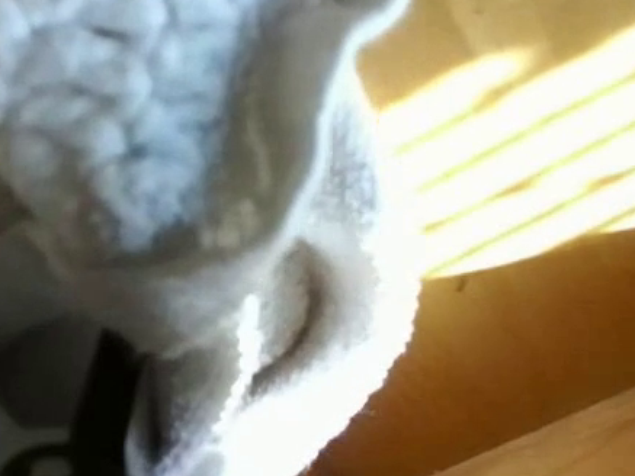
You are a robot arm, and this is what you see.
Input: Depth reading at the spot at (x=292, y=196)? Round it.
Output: about 5 inches
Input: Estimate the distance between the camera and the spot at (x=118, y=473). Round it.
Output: about 5 inches
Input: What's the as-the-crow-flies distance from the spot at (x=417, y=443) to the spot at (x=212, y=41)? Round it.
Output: about 7 inches
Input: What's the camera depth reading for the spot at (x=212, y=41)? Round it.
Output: about 5 inches
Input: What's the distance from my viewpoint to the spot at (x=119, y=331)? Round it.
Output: about 5 inches
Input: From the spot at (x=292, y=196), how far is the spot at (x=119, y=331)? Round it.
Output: about 1 inch
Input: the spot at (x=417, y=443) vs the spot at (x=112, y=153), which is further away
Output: the spot at (x=417, y=443)
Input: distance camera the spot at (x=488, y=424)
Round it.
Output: about 11 inches
